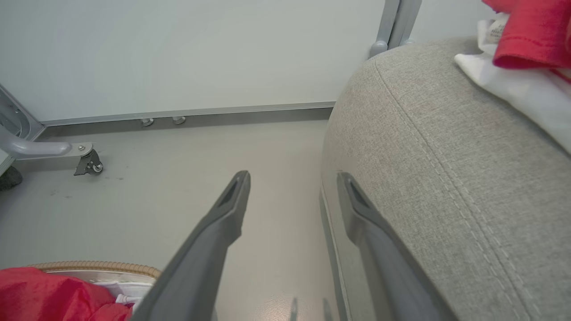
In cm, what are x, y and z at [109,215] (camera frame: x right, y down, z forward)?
(-41.1, 12.8, 49.7)

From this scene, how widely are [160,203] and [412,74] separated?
0.55 meters

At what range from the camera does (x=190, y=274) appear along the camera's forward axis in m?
0.06

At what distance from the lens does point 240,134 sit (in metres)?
0.65

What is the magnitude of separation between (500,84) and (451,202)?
0.10m

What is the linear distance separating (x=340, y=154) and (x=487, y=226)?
157mm

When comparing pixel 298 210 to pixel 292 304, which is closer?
pixel 292 304

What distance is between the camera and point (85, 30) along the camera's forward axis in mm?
438

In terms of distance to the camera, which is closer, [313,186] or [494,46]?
[494,46]

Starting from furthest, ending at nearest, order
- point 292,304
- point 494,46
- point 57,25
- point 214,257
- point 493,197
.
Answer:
point 57,25 > point 292,304 > point 494,46 > point 493,197 > point 214,257

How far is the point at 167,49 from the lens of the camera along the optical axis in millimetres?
483

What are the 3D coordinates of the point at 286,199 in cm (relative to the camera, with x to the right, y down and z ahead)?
(0.2, 9.1, 50.4)

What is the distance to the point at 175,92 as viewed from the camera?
56.6cm

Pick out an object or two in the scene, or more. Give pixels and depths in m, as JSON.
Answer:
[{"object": "wheeled metal leg", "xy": [84, 161], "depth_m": 0.536}, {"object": "seat", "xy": [445, 146], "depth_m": 0.155}]

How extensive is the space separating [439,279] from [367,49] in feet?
1.68

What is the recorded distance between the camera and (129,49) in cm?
47.7

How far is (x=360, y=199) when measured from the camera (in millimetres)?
91

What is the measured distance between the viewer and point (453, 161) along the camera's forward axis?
0.15m
